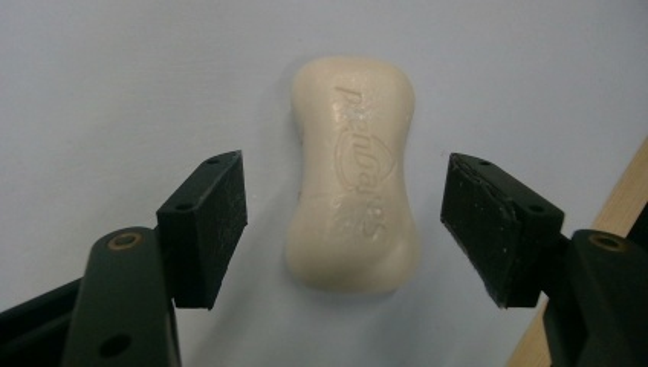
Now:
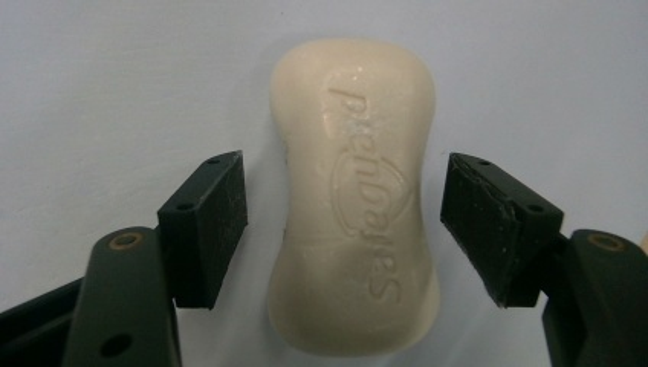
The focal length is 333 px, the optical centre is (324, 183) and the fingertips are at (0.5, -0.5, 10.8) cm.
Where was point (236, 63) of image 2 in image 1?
[264, 75]
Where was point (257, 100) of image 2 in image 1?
[280, 103]
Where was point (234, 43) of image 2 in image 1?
[263, 61]
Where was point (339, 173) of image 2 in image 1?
[341, 145]
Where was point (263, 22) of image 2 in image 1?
[286, 46]
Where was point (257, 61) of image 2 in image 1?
[280, 74]
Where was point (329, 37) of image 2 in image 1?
[335, 58]
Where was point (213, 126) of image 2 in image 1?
[245, 122]
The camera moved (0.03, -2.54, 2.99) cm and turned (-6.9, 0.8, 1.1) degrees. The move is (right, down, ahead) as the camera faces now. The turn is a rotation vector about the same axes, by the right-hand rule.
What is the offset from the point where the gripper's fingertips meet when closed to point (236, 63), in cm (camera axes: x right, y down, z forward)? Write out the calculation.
Match in image 1: (264, 75)
Lens distortion: small
Corrected for the turn = (264, 75) rotated by (6.9, -0.8, -1.1) degrees = (254, 30)
Parallax in y = 30 - 63 = -33 px
Pixels from centre = 30 - 183 = -153 px
Depth = (focal length * move down - pixels from centre * move ahead) / parallax = (333 * (-2.54) - (-153) * 2.99) / (-33) = (-845.82 - (-457.47)) / (-33) = -388.35 / (-33) = 11.8 cm
Right of the camera = (x - centre x) * depth / focal length = (236 - 324) * 11.8 / 333 = -3.1 cm
Down from the camera = (y - centre y) * depth / focal length = (63 - 183) * 11.8 / 333 = -4.3 cm
Offset = (right, down, depth) - fingertips = (-3.1, -4.3, 11.8) - (0.5, -0.5, 10.8) = (-3.6, -3.8, 1.0) cm
Would closing now pinch that exact spot? no
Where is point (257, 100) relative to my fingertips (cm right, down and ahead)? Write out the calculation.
Match in image 1: (280, 103)
Lens distortion: small
Corrected for the turn = (280, 103) rotated by (6.9, -0.8, -1.1) degrees = (272, 60)
Parallax in y = 60 - 100 = -40 px
Pixels from centre = 60 - 183 = -123 px
Depth = (focal length * move down - pixels from centre * move ahead) / parallax = (333 * (-2.54) - (-123) * 2.99) / (-40) = (-845.82 - (-367.77)) / (-40) = -478.05 / (-40) = 12.0 cm
Right of the camera = (x - centre x) * depth / focal length = (257 - 324) * 12.0 / 333 = -2.4 cm
Down from the camera = (y - centre y) * depth / focal length = (100 - 183) * 12.0 / 333 = -3.0 cm
Offset = (right, down, depth) - fingertips = (-2.4, -3.0, 12.0) - (0.5, -0.5, 10.8) = (-2.9, -2.5, 1.2) cm
Would closing now pinch that exact spot? no
